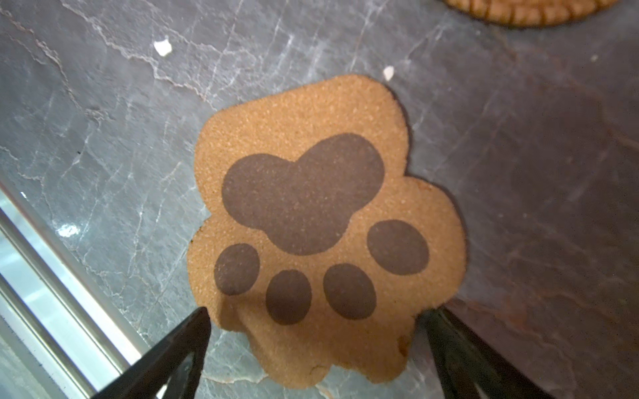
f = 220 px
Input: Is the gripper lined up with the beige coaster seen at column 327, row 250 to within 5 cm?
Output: yes
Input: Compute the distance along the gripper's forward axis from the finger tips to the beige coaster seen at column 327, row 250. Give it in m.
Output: 0.013 m
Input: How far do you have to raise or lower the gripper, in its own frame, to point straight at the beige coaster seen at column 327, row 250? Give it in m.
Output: up by 0.025 m
